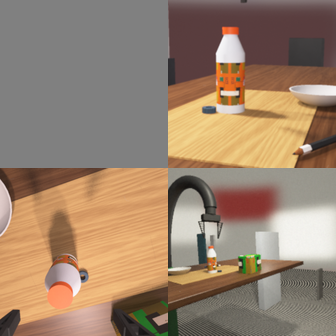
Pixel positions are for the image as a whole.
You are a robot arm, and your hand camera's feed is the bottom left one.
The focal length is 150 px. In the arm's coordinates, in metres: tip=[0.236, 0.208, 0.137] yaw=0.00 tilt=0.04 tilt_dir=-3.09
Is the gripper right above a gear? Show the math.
Gear: pixel (85, 277)
Going straight down, the gripper lands at: (68, 292)
Gap right in the picture ≈ 0.033 m
Gap up in the picture ≈ -0.030 m, ignoring height (the point only appears above the landing spot because of the viewpoint)
Picture right, in the arm's axes = (cos(yaw), sin(yaw)) = (cos(0.00), sin(0.00)) = (1.000, 0.000)
Picture up, in the arm's axes = (-sin(yaw), cos(yaw)) = (0.000, 1.000)
Move = gap right * picture right + gap up * picture up = 0.033 * (1.000, 0.000) + (-0.030) * (0.000, 1.000) = (0.033, -0.030) m
Target = tip + move = (0.236, 0.208) + (0.033, -0.030) = (0.269, 0.178) m
Length of the move = sqrt(0.033^2 + (-0.030)^2) = 0.045 m
Lined up (within 0.02 m)? 0.045 >= 0.02, so no
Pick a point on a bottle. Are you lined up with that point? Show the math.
Bottle: pixel (62, 278)
Going straight down, the gripper lands at: (68, 292)
Gap right in the picture ≈ -0.008 m
Gap up in the picture ≈ 0.009 m
Picture right, in the arm's axes = (cos(yaw), sin(yaw)) = (cos(0.00), sin(0.00)) = (1.000, 0.000)
Picture up, in the arm's axes = (-sin(yaw), cos(yaw)) = (0.000, 1.000)
Move = gap right * picture right + gap up * picture up = -0.008 * (1.000, 0.000) + 0.009 * (0.000, 1.000) = (-0.008, 0.009) m
Target = tip + move = (0.236, 0.208) + (-0.008, 0.009) = (0.228, 0.217) m
Length of the move = sqrt((-0.008)^2 + 0.009^2) = 0.012 m
Lined up (within 0.02 m)? 0.012 < 0.02, so yes
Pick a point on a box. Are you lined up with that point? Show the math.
Box: pixel (165, 330)
Going straight down, the gripper lands at: (68, 292)
Gap right in the picture ≈ 0.171 m
Gap up in the picture ≈ -0.104 m
Picture right, in the arm's axes = (cos(yaw), sin(yaw)) = (cos(0.00), sin(0.00)) = (1.000, 0.000)
Picture up, in the arm's axes = (-sin(yaw), cos(yaw)) = (0.000, 1.000)
Move = gap right * picture right + gap up * picture up = 0.171 * (1.000, 0.000) + (-0.104) * (0.000, 1.000) = (0.171, -0.104) m
Target = tip + move = (0.236, 0.208) + (0.171, -0.104) = (0.407, 0.104) m
Length of the move = sqrt(0.171^2 + (-0.104)^2) = 0.200 m
Lined up (within 0.02 m)? 0.200 >= 0.02, so no
